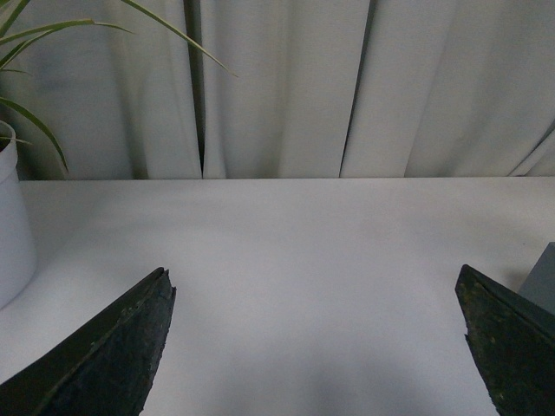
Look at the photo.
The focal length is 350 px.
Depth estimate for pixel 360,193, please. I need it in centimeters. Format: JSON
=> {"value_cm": 51.1}
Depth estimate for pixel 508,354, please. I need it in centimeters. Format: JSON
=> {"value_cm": 7.5}
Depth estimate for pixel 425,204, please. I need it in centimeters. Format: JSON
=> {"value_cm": 49.4}
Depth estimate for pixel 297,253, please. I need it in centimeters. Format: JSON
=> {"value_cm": 39.6}
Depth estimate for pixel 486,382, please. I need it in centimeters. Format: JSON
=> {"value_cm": 8.3}
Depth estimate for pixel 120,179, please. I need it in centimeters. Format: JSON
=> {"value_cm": 51.4}
